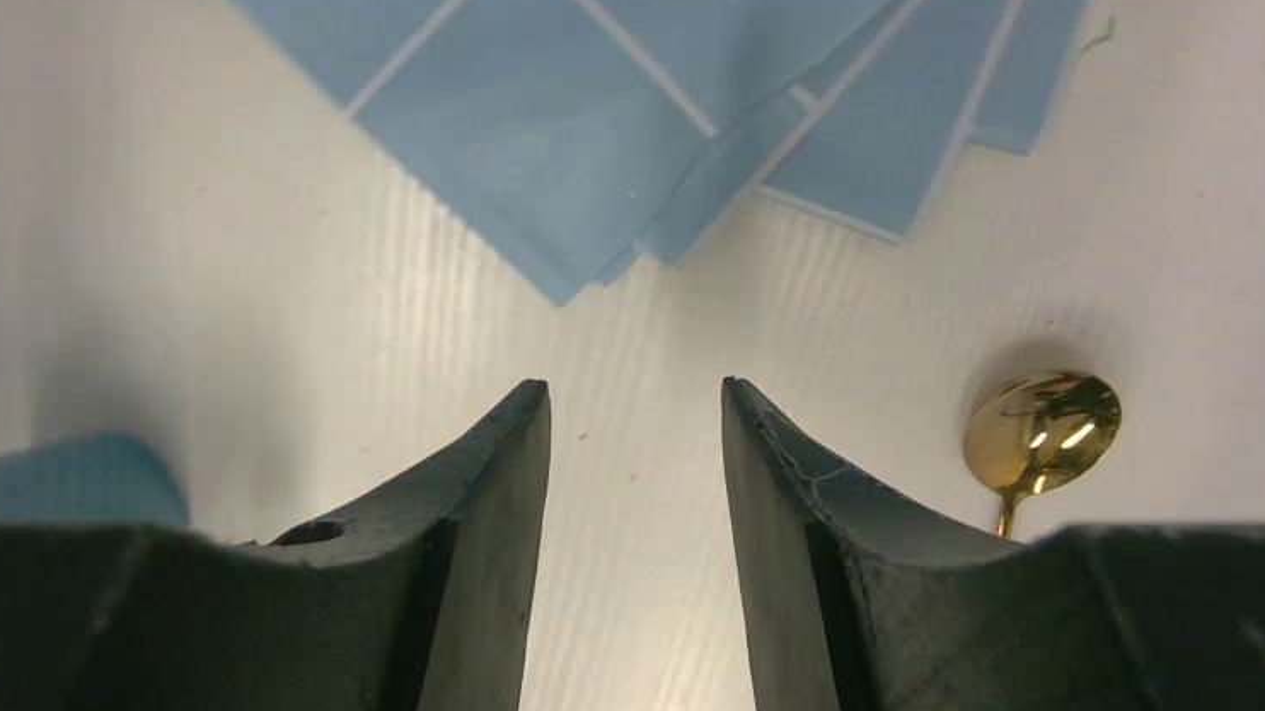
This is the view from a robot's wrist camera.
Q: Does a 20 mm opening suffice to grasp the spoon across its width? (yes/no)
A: no
